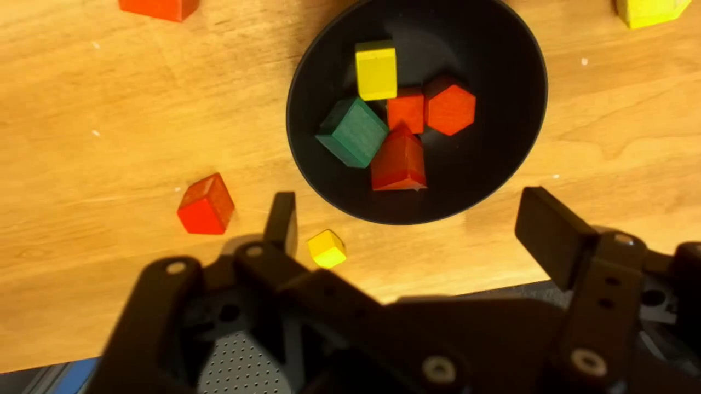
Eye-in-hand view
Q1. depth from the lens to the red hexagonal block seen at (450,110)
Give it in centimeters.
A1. 29.4 cm

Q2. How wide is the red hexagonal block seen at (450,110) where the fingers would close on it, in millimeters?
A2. 37 mm

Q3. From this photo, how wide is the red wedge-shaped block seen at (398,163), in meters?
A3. 0.040 m

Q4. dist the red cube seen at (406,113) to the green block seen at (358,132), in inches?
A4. 1.6 in

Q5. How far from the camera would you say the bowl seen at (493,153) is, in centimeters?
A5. 30.5 cm

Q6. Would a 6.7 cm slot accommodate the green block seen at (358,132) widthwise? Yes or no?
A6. Yes

